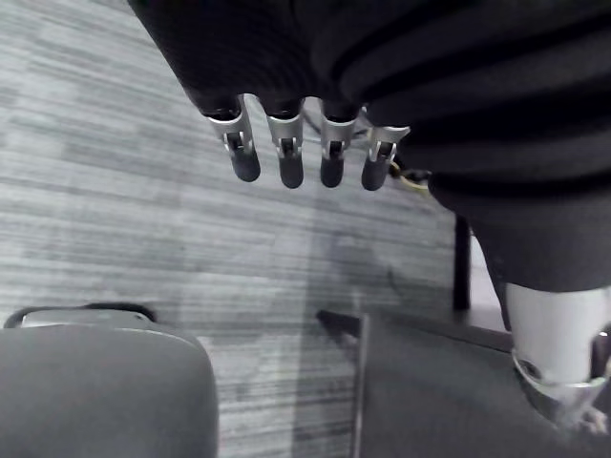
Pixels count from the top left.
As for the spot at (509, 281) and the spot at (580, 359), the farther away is the spot at (580, 359).
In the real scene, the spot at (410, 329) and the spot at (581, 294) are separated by 27.8 cm, point to point.
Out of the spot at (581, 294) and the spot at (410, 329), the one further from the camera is the spot at (410, 329).
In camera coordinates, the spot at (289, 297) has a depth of 64.7 cm.
